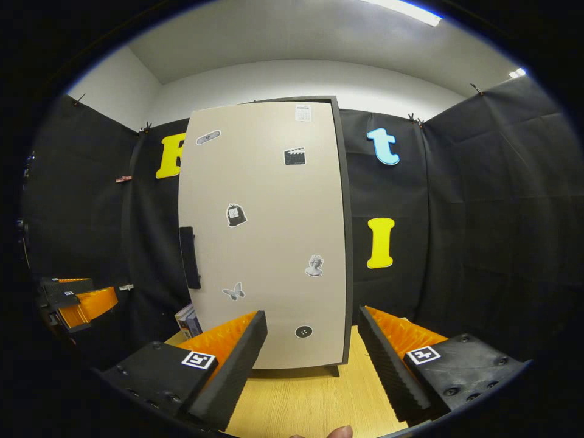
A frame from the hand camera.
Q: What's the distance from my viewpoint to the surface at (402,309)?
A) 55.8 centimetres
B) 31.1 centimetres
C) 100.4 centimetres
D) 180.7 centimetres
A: C) 100.4 centimetres
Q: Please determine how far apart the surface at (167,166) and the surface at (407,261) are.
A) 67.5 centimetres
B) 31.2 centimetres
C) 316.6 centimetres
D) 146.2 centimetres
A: D) 146.2 centimetres
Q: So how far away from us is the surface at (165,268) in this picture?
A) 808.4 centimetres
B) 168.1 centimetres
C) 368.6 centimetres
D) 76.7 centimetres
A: D) 76.7 centimetres
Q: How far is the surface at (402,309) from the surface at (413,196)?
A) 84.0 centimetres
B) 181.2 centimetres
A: A) 84.0 centimetres
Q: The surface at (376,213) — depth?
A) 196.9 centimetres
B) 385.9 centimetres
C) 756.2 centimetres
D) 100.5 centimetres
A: D) 100.5 centimetres
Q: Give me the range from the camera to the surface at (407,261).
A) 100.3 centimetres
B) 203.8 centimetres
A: A) 100.3 centimetres
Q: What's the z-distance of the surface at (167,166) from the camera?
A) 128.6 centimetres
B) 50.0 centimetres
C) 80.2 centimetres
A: C) 80.2 centimetres
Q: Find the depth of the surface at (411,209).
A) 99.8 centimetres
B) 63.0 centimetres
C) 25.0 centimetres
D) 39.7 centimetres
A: A) 99.8 centimetres
